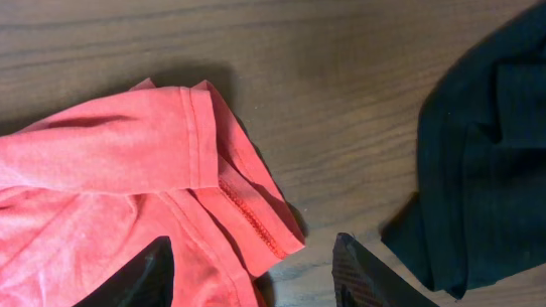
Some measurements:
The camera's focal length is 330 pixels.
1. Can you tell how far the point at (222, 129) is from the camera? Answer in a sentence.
In camera coordinates, the point at (222, 129) has a depth of 229 mm.
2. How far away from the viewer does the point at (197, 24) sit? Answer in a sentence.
Seen from the camera, the point at (197, 24) lies at a depth of 239 mm.
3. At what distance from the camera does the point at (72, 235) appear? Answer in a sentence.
As far as I can tell, the point at (72, 235) is 225 mm from the camera.
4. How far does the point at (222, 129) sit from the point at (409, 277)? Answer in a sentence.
distance from the point at (409, 277) to the point at (222, 129) is roughly 159 mm
